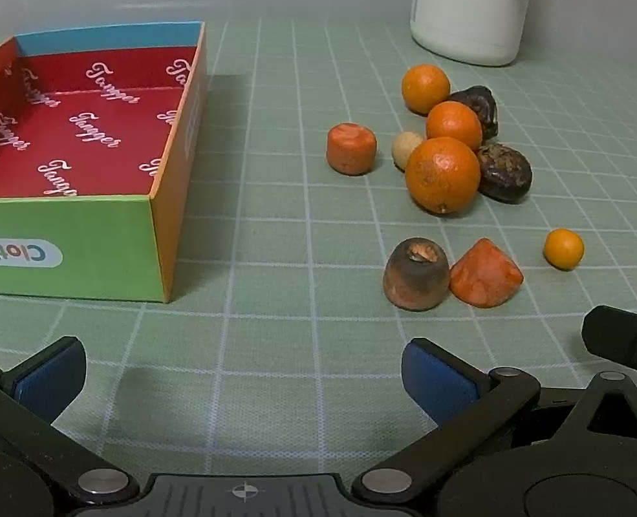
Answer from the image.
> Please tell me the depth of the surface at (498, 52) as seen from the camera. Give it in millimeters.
461
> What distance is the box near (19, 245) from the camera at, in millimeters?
167
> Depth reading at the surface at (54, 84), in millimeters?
342
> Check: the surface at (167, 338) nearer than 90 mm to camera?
No.
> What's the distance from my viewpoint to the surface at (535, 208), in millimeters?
288
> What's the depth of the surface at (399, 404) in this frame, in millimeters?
178
